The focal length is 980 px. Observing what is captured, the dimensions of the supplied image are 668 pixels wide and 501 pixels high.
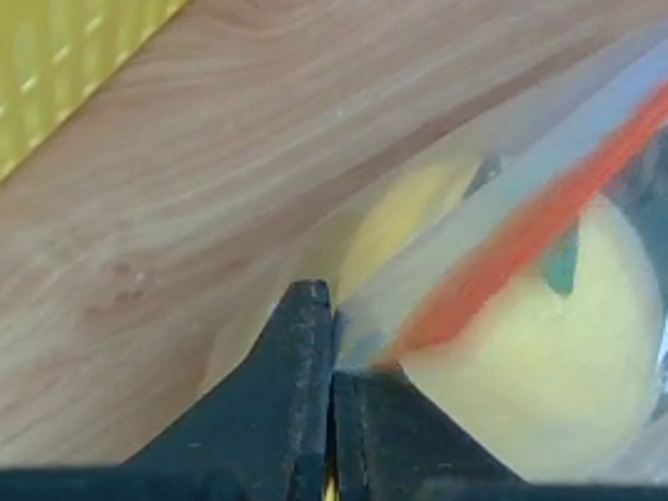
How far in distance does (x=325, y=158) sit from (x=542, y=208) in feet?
0.74

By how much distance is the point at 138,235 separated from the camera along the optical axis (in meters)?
0.37

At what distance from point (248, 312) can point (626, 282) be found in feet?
0.58

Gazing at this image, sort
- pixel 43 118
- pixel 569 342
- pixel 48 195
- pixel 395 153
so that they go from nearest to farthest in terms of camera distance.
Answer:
pixel 569 342 < pixel 43 118 < pixel 48 195 < pixel 395 153

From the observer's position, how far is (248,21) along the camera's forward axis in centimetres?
40.3

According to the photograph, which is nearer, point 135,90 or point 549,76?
point 135,90

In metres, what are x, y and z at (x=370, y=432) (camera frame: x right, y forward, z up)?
(0.003, 0.091, -0.017)

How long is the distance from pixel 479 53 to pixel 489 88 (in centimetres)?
1.7

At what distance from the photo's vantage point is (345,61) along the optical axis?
1.327ft

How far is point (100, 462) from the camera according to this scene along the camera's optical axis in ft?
1.11

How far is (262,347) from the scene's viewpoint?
117 mm

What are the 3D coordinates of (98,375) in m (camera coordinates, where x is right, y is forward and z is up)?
(-0.084, 0.349, -0.044)

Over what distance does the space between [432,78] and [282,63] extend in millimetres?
63

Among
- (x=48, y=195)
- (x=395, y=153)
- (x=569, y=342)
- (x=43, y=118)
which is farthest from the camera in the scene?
(x=395, y=153)

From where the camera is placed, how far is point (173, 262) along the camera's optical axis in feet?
1.20

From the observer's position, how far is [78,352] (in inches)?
13.77

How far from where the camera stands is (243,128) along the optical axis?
387 mm

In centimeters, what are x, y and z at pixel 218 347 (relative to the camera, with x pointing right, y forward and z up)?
(-4.2, 35.2, -3.4)

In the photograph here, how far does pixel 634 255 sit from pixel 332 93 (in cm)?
21.4

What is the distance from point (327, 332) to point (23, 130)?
0.777ft

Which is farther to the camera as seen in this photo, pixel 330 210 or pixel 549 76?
pixel 549 76

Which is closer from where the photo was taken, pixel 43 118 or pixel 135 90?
pixel 43 118

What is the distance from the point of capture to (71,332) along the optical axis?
1.154 feet
